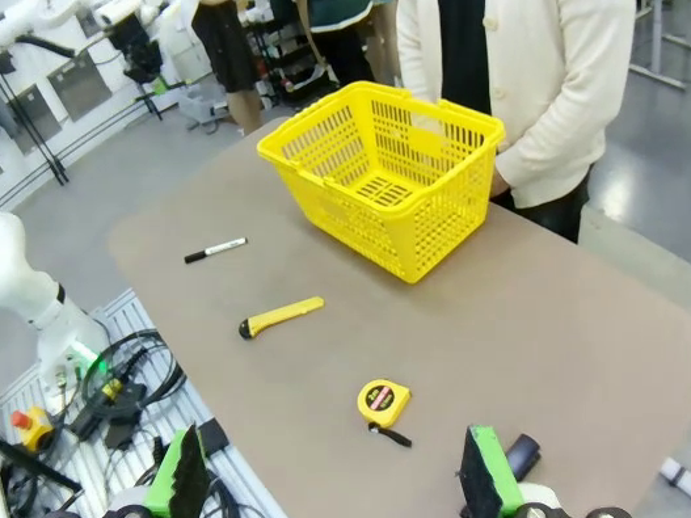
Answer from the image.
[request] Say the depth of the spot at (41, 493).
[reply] 77.3 cm.
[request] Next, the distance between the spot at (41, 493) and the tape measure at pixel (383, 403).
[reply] 78.1 cm.
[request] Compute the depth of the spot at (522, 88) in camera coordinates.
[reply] 72.4 cm.
